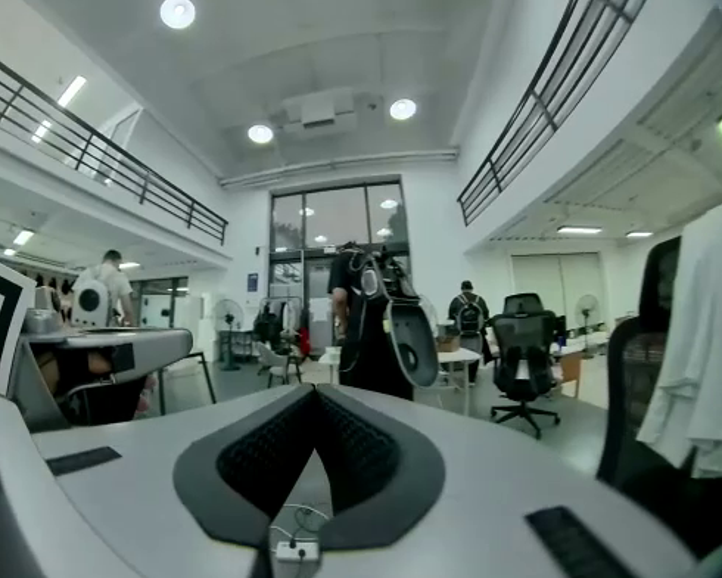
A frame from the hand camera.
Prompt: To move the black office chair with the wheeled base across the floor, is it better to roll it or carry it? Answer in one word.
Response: Roll

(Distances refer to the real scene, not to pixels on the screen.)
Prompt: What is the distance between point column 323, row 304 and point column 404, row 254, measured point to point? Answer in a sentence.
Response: Taking depth into account, point column 323, row 304 and point column 404, row 254 are 2.25 m apart.

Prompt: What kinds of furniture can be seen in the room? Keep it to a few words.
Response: Office chairs, a white chair and tables

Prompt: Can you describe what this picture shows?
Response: It shows a bright, high-ceilinged workspace with railed upper levels, where a few people stand among desks and chairs behind a large grey and black device in the foreground.

